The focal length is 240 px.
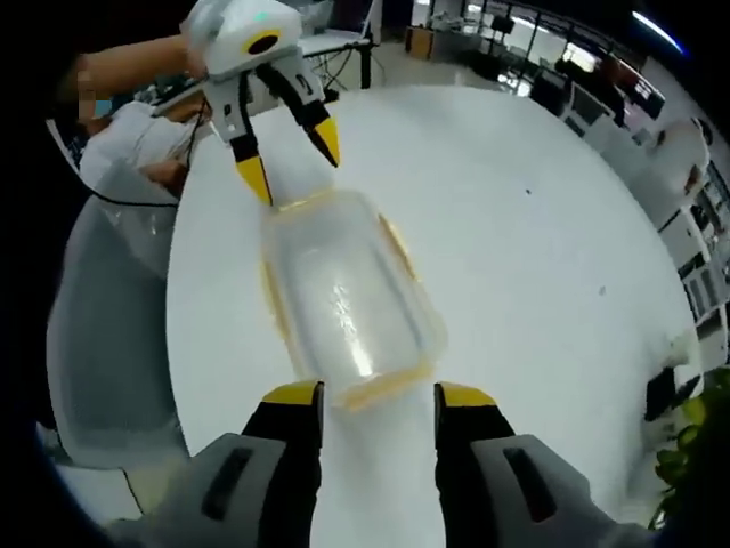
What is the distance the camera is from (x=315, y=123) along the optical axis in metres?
0.19

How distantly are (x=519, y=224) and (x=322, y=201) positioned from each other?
280mm

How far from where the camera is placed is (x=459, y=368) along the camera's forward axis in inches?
8.45

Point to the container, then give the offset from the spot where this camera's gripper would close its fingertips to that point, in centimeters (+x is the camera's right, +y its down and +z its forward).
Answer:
(349, 299), offset (-3.7, -3.3, 11.9)

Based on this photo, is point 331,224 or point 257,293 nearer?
point 257,293

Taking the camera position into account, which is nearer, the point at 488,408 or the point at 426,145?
the point at 488,408

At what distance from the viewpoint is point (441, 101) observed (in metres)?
0.49

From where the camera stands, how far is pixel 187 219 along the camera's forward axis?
30.3 centimetres

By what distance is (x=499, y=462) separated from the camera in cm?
4.5

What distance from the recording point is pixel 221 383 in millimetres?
201

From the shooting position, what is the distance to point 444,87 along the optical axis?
55.8cm

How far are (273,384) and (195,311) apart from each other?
0.457 ft

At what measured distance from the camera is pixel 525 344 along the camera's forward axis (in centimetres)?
22.3

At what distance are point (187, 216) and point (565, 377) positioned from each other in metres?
0.59

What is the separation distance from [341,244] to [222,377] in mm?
202

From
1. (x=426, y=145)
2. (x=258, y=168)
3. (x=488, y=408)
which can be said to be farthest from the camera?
(x=426, y=145)

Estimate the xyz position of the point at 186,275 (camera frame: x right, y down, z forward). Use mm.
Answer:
(-257, -3, 257)

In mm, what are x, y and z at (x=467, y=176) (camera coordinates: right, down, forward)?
(146, -160, 339)
